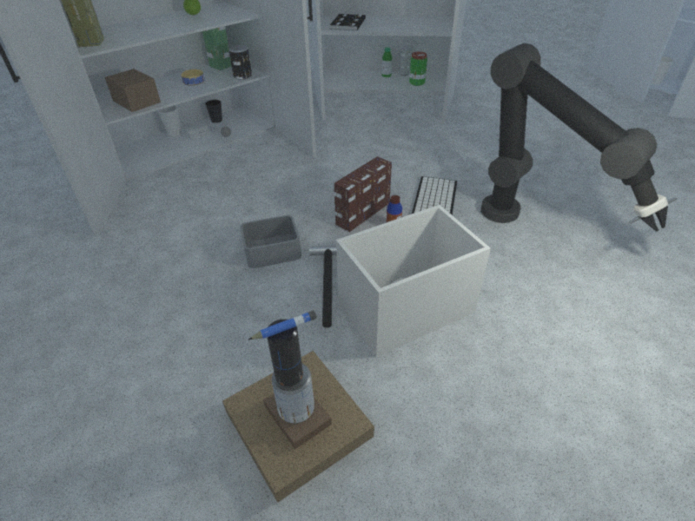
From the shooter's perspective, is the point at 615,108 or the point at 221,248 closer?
the point at 221,248

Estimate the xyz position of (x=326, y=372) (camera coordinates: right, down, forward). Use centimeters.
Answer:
(-4.7, 25.1, 106.1)

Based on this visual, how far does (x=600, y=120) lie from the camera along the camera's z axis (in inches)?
46.15

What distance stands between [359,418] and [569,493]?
0.42 m

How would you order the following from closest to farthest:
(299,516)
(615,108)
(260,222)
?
(299,516) → (260,222) → (615,108)

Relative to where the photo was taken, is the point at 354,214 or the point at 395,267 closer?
the point at 395,267

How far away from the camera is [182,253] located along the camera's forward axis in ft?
4.74

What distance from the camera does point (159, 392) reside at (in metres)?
1.08

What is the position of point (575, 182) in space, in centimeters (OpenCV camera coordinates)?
(81.5, -27.8, 170.0)

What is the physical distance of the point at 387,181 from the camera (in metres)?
1.55

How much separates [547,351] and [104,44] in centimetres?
161.2

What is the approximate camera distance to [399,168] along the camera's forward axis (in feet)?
5.88

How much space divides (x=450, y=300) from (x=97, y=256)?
105.0cm

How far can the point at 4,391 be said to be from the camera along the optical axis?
42.92 inches

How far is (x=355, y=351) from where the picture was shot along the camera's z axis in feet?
3.80

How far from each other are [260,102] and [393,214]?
964 mm

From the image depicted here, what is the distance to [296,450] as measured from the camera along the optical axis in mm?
928
